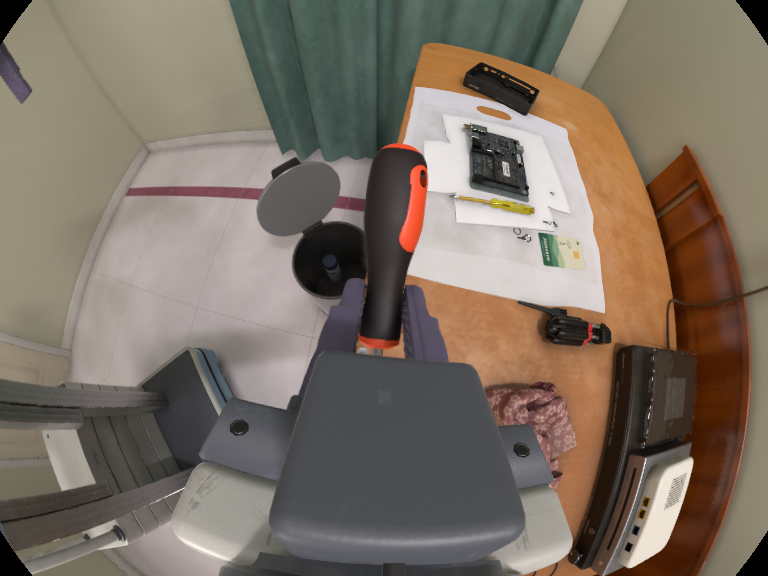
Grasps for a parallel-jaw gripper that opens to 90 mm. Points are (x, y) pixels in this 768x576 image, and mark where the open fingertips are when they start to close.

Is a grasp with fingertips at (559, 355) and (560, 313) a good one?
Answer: Yes

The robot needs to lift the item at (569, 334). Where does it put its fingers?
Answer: [[571, 355], [573, 317]]

